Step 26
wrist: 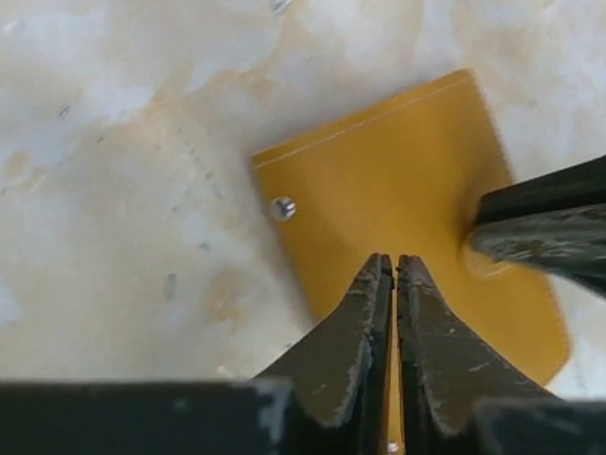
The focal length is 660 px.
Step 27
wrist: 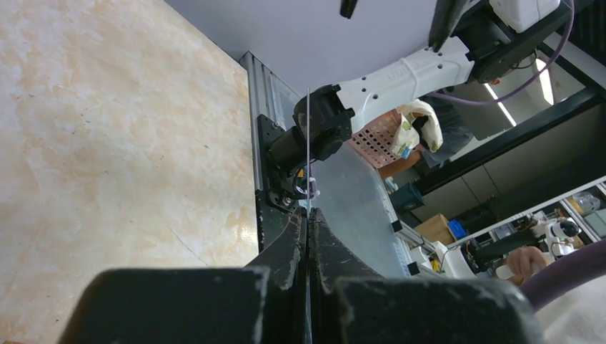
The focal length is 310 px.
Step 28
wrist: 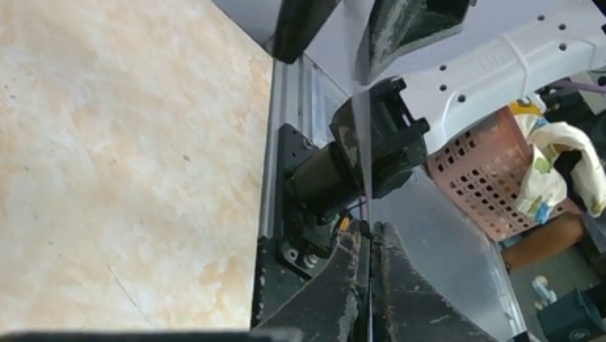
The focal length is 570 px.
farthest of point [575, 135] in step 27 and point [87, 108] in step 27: Point [575, 135] in step 27
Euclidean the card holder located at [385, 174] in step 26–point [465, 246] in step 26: 33 mm
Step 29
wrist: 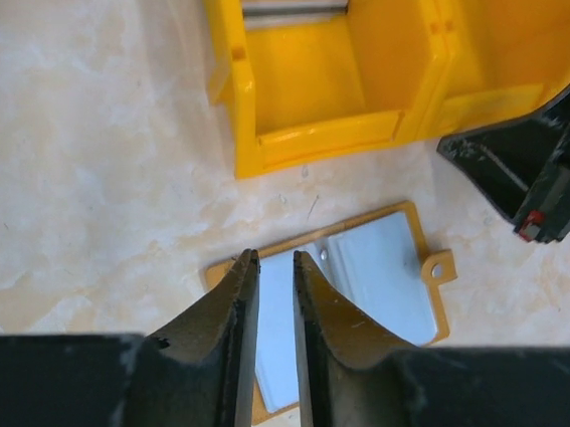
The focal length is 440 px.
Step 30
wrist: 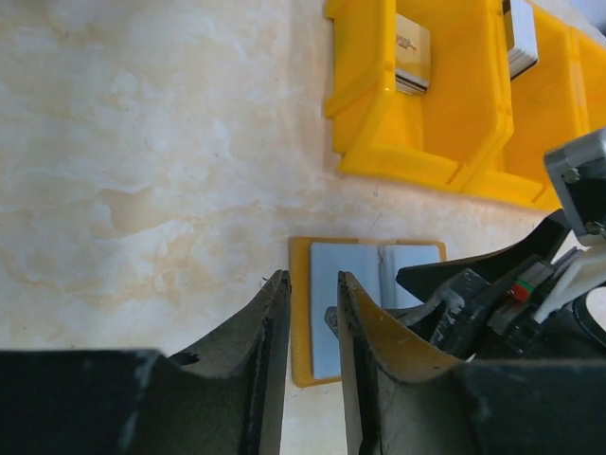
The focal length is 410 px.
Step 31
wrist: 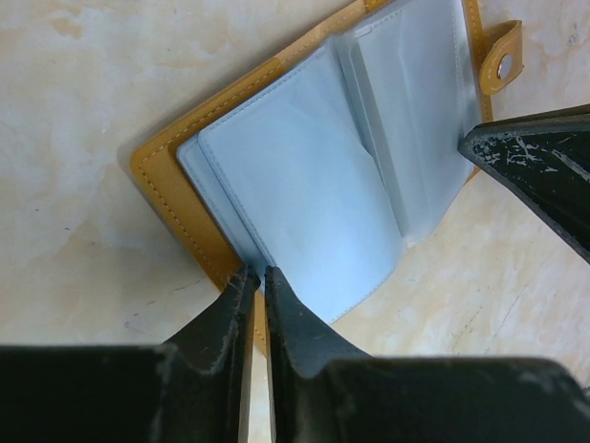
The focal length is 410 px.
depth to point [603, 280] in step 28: 4317 mm
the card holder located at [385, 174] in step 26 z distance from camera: 186 mm
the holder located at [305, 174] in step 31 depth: 147 mm
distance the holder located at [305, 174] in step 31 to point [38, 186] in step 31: 84 mm
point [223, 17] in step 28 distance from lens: 700 mm
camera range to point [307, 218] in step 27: 125 mm
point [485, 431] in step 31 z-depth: 31 mm
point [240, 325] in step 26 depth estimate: 179 mm
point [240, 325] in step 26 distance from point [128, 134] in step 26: 57 mm
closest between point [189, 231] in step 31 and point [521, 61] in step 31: Point [189, 231] in step 31
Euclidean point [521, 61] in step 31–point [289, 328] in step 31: 185 mm
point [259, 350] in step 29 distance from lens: 274 mm
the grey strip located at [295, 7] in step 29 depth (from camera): 275 mm
